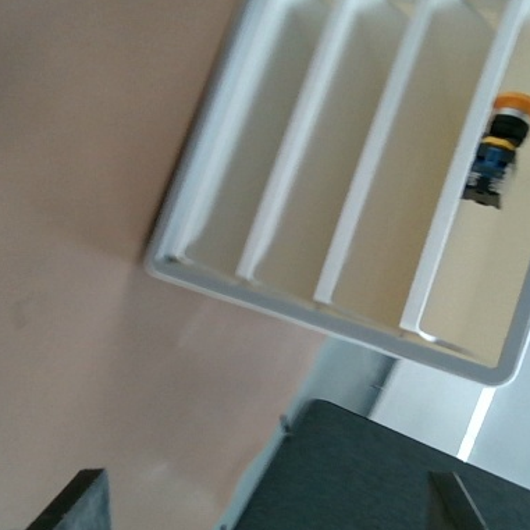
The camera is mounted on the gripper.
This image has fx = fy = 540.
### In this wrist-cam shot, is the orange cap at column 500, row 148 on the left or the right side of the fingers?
The answer is right.

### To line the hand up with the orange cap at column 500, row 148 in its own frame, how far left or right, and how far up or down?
The gripper should go 149 mm right and 148 mm up.

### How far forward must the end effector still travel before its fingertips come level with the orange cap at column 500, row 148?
About 228 mm, forward only.

